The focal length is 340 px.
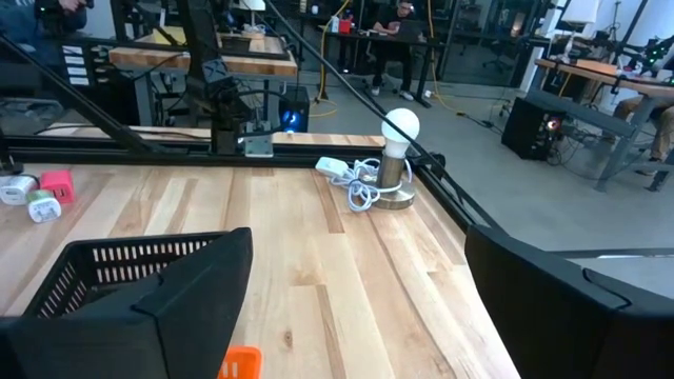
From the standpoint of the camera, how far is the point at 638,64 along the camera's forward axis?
273.8cm

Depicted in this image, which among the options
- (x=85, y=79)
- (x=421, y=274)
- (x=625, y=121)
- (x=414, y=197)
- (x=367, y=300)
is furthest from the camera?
(x=625, y=121)

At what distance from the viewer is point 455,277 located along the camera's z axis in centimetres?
43.4

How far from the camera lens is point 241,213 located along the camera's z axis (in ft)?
1.657

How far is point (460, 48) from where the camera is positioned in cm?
439.7

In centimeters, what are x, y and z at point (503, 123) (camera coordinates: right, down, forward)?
(201.8, -78.5, 411.0)

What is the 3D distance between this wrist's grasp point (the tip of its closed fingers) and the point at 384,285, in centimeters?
31.8

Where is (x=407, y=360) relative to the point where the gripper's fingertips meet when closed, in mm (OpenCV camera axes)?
(57, 144, 216)

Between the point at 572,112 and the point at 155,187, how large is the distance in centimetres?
361.6

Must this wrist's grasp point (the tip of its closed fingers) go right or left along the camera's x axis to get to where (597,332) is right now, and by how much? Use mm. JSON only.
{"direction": "right", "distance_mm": 37}

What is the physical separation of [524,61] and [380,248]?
4957 mm

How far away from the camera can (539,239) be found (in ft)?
6.932

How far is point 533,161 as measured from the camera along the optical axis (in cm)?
329.5

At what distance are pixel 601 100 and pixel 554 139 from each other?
580mm

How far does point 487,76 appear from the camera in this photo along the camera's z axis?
459.2 cm

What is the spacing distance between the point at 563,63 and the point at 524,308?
327.4 cm

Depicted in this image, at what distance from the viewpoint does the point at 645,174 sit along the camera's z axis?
3.321 meters

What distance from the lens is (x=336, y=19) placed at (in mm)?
3628

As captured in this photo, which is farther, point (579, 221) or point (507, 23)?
point (507, 23)

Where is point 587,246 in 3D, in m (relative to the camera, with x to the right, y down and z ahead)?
(1.553, 0.356, 2.104)

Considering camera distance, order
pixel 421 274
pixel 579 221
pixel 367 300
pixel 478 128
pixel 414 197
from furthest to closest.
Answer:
pixel 478 128, pixel 579 221, pixel 414 197, pixel 421 274, pixel 367 300

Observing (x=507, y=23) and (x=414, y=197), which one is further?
(x=507, y=23)

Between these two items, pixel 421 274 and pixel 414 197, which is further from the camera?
pixel 414 197

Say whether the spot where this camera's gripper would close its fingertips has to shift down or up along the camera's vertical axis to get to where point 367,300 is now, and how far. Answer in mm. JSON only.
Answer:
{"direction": "down", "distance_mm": 106}

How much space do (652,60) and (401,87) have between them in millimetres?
2599

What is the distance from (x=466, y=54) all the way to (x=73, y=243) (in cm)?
488.8

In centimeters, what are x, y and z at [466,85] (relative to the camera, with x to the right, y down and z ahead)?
(174.6, -138.4, 459.5)
